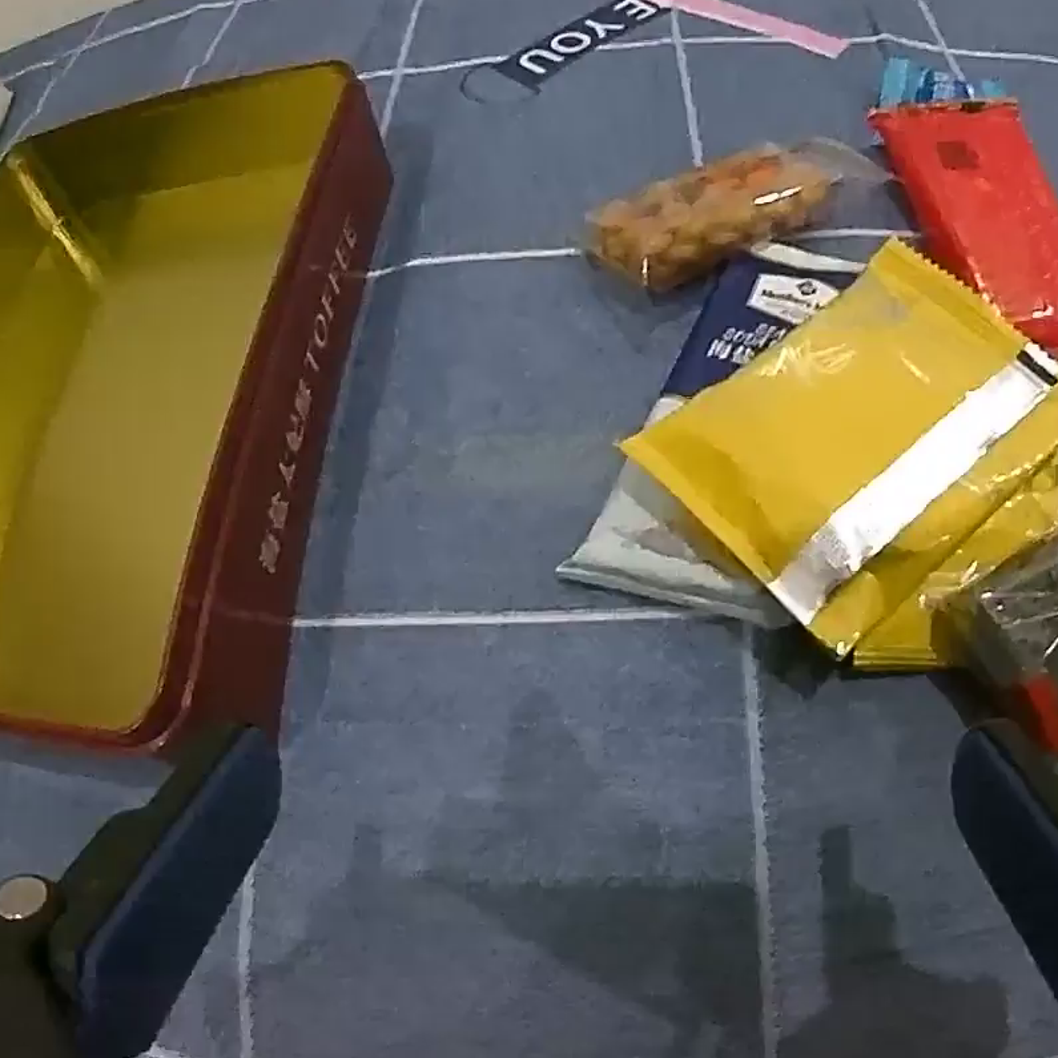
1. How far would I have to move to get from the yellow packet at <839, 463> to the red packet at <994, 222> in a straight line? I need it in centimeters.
~12.2 centimeters.
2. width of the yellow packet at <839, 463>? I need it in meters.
~0.064 meters.
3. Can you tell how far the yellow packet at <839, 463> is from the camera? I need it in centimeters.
~17.7 centimeters.
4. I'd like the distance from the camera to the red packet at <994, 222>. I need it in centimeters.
~23.5 centimeters.
